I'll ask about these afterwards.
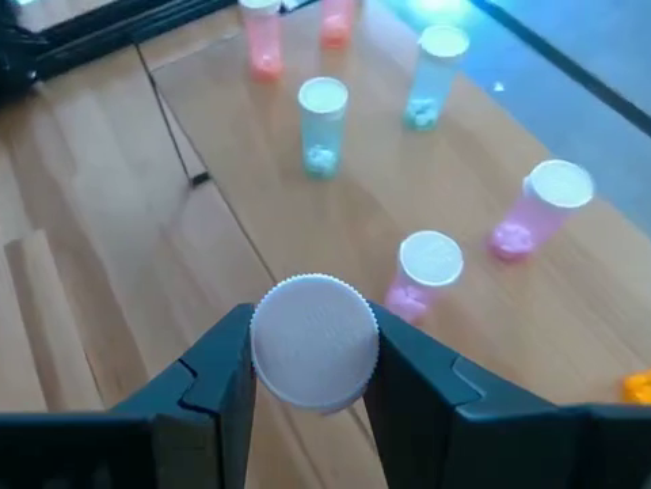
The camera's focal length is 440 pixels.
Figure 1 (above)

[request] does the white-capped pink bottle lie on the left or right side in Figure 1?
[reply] right
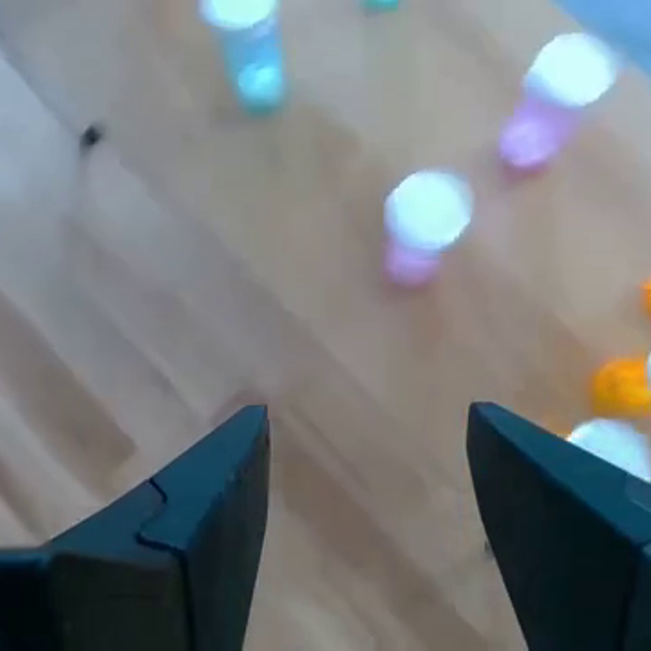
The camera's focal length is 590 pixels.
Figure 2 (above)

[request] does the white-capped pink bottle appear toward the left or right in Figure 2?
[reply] right
